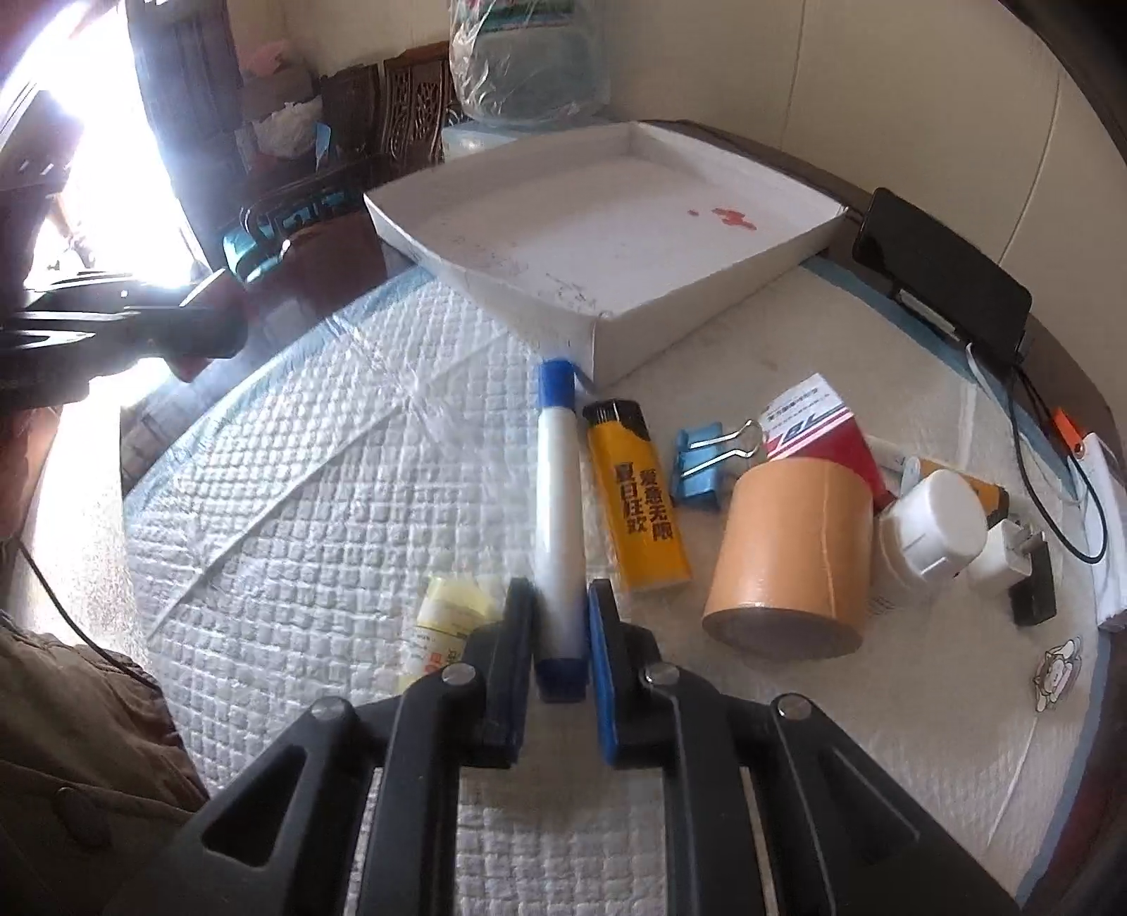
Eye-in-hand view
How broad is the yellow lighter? Around 2.2 centimetres.
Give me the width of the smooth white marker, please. Around 1.4 centimetres.
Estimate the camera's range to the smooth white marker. Around 13.1 centimetres.
